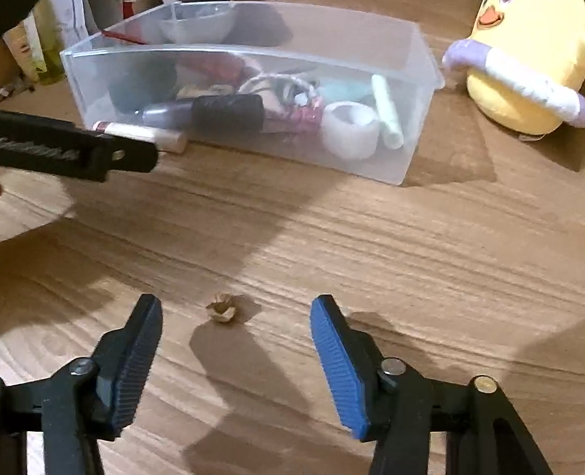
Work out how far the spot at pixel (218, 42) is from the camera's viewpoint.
~299 mm
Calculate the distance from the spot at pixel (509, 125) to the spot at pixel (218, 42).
~305 mm
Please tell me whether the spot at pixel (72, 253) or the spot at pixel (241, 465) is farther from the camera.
the spot at pixel (72, 253)
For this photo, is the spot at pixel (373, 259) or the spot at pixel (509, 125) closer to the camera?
the spot at pixel (373, 259)
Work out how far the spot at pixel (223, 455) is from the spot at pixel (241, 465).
~7 mm
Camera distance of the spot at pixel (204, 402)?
~113 mm
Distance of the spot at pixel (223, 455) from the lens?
~100 mm
